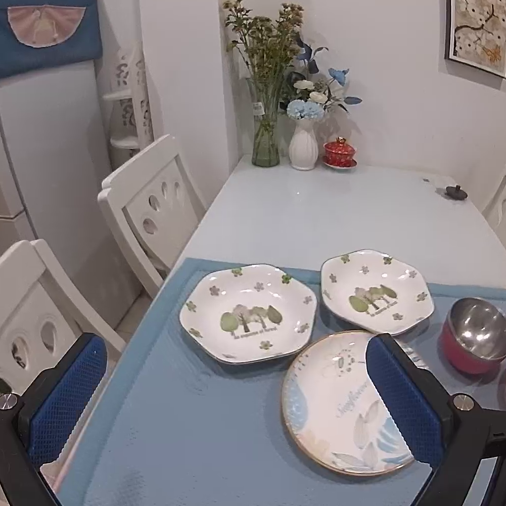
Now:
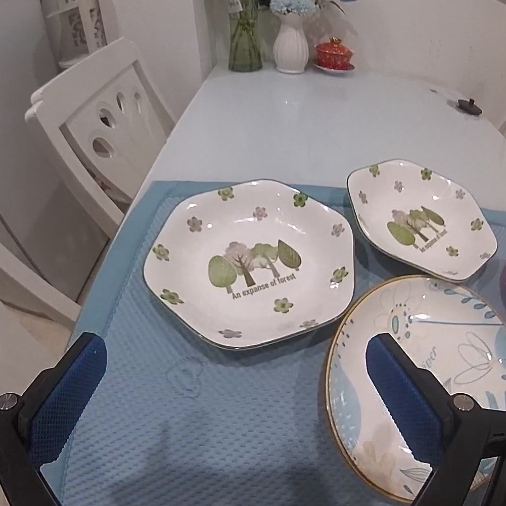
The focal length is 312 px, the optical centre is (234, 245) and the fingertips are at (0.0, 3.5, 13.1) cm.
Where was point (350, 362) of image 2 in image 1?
[303, 380]
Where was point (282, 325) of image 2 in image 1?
[263, 355]
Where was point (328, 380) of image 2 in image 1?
[284, 386]
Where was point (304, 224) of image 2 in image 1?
[286, 295]
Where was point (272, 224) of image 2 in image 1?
[266, 294]
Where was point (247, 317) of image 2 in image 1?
[242, 350]
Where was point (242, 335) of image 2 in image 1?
[237, 358]
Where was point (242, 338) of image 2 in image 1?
[237, 359]
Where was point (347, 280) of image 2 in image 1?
[307, 330]
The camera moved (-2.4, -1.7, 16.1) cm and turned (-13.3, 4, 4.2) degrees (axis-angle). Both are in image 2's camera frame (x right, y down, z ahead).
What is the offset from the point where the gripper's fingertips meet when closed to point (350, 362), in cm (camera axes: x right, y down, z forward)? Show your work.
Match in image 1: (303, 380)
Lens distortion: large, but it mostly cancels out here
Without the rotation = (303, 380) rotated by (13.3, -4, -4.2) degrees = (283, 295)
Disparity in x = 283 - 350 = -67 px
Pixels from centre = 283 - 234 = 49 px
Depth = (focal length * move right - pixels from centre * move ahead) / disparity = (312 * (-2.4) - 49 * 16.1) / (-67) = (-748.8 - 788.9) / (-67) = -1537.7 / (-67) = 23.0 cm
Right of the camera ~ 9.5 cm
Down from the camera ~ 9.6 cm
Offset = (right, down, depth) - fingertips = (9.5, 9.6, 23.0) - (0.0, 3.5, 13.1) = (9.5, 6.1, 9.9) cm
Between the fingers? no
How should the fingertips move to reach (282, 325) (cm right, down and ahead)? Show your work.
Match in image 1: (263, 355)
Lens distortion: too large to triangulate
Estimated depth ~ 24.1 cm
Right of the camera ~ 3.8 cm
Down from the camera ~ 6.4 cm
Offset = (right, down, depth) - fingertips = (3.8, 6.4, 24.1) - (0.0, 3.5, 13.1) = (3.8, 2.9, 11.0) cm
Between the fingers? no
